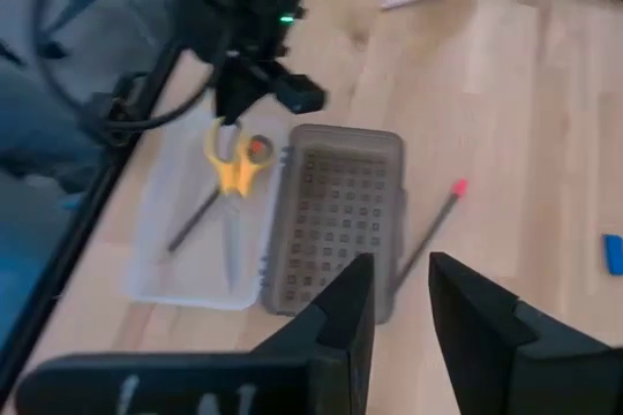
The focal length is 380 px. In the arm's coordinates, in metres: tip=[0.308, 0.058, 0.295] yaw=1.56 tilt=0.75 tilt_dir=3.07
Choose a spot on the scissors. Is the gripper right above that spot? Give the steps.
Scissors: pixel (252, 153)
Going straight down, the gripper lands at: (358, 335)
Error right in the picture: about -0.130 m
Error up in the picture: about 0.203 m
Picture right, in the arm's axes = (cos(yaw), sin(yaw)) = (cos(1.56), sin(1.56)) = (0.011, 1.000)
Picture up, in the arm's axes = (-sin(yaw), cos(yaw)) = (-1.000, 0.011)
Move = error right * picture right + error up * picture up = -0.130 * (0.011, 1.000) + 0.203 * (-1.000, 0.011) = (-0.204, -0.128) m
Target = tip + move = (0.308, 0.058) + (-0.204, -0.128) = (0.104, -0.070) m
Distance to move = sqrt((-0.204)^2 + (-0.128)^2) = 0.241 m
Lined up (within 0.02 m)? 0.241 >= 0.02, so no
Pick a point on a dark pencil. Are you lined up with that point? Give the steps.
Dark pencil: pixel (459, 186)
Going straight down, the gripper lands at: (358, 335)
Error right in the picture: about 0.121 m
Error up in the picture: about 0.174 m
Picture right, in the arm's axes = (cos(yaw), sin(yaw)) = (cos(1.56), sin(1.56)) = (0.011, 1.000)
Picture up, in the arm's axes = (-sin(yaw), cos(yaw)) = (-1.000, 0.011)
Move = error right * picture right + error up * picture up = 0.121 * (0.011, 1.000) + 0.174 * (-1.000, 0.011) = (-0.173, 0.123) m
Target = tip + move = (0.308, 0.058) + (-0.173, 0.123) = (0.135, 0.181) m
Distance to move = sqrt((-0.173)^2 + 0.123^2) = 0.212 m
Lined up (within 0.02 m)? 0.212 >= 0.02, so no
